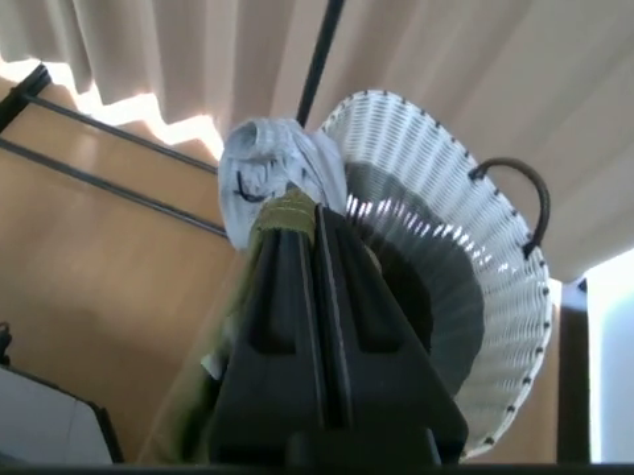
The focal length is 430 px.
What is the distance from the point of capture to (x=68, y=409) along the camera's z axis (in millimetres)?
556

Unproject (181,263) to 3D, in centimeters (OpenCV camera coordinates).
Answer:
(-30.1, 5.8, 93.5)

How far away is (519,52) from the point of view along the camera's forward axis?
779 mm

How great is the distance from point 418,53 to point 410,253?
0.381 meters

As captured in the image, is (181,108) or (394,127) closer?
(394,127)

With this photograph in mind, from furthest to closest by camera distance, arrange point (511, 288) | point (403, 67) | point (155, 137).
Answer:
point (155, 137)
point (403, 67)
point (511, 288)

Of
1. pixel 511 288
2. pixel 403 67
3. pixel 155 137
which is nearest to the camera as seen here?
pixel 511 288

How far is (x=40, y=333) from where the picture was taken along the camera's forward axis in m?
0.796

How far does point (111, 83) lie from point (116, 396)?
29.20 inches

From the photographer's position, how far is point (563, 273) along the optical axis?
3.941 feet

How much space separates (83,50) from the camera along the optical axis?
99.2 centimetres

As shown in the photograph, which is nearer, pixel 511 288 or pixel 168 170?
pixel 511 288

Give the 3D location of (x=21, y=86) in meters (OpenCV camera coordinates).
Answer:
(-0.744, -0.383, 1.014)

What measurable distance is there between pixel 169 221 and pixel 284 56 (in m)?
0.445

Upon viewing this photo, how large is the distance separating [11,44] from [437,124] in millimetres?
1045

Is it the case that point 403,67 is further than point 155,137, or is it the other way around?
point 155,137

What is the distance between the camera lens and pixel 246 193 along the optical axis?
58.6 cm

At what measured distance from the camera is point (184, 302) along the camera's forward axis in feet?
2.939

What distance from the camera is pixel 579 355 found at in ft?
3.494

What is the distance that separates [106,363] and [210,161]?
53.6cm

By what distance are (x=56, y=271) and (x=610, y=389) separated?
1.209 m

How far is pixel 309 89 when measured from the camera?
2.334ft

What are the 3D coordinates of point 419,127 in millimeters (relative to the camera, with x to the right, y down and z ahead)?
(165, -180, 718)
